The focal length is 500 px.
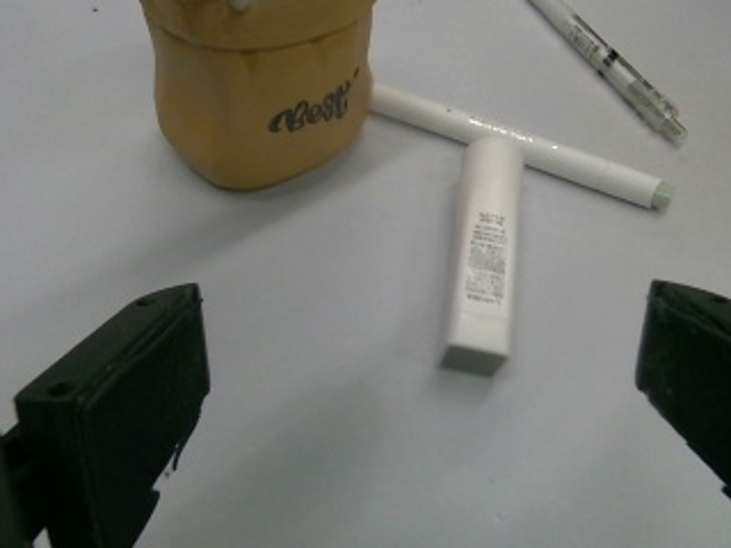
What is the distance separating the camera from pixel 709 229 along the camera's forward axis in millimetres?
204

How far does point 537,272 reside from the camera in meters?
0.185

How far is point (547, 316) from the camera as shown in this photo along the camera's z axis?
17.5 cm

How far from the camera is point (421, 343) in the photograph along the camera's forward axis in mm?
166

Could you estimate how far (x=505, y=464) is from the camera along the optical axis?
0.146 meters

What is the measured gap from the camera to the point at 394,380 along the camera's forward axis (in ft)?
0.518

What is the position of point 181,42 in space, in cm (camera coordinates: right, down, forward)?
(-5.5, -6.9, 14.8)

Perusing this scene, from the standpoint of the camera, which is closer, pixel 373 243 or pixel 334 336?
pixel 334 336

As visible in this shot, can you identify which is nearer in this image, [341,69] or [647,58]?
[341,69]

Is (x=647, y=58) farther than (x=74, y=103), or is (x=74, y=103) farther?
(x=647, y=58)

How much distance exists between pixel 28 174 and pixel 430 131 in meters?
0.165

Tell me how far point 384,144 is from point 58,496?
0.184 metres

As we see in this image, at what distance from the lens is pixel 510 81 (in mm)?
250

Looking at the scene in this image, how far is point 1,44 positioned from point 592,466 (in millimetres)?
309

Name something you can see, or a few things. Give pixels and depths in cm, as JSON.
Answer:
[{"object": "tube", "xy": [485, 256], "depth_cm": 16.2}, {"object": "cup", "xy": [256, 97], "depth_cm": 16.0}]

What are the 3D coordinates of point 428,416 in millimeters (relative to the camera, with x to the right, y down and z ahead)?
(19, 44, 152)

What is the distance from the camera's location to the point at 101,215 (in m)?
0.186

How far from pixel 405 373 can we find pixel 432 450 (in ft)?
0.083
